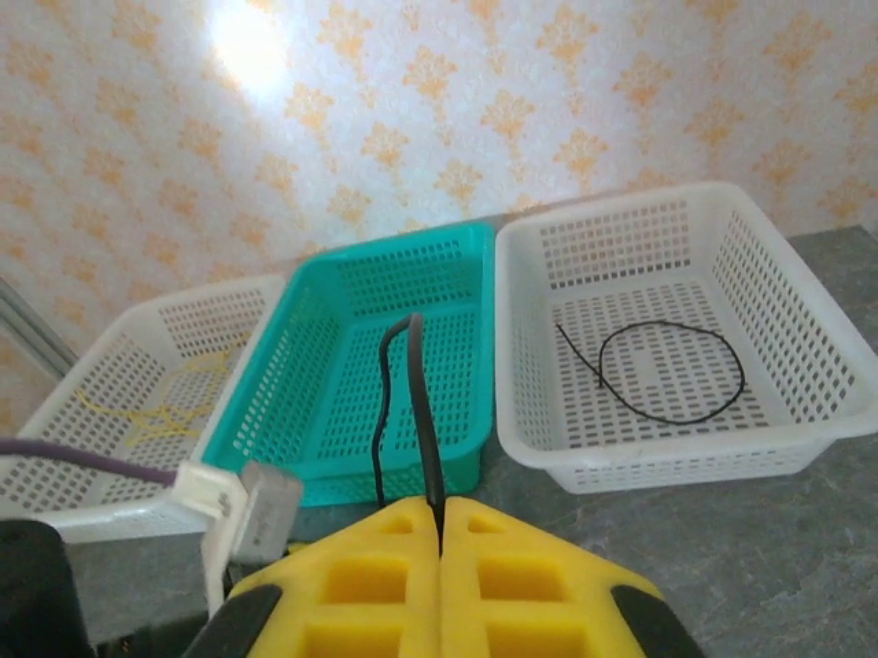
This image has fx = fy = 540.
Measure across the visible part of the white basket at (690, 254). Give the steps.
Actual size ≈ 26.6 cm
Opposite edges: (497, 352), (847, 319)
Size in pixels = √((847 - 497)² + (352 - 319)²) = 352 px
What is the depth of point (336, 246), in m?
0.71
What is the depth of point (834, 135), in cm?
56.9
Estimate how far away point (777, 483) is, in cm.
42.3
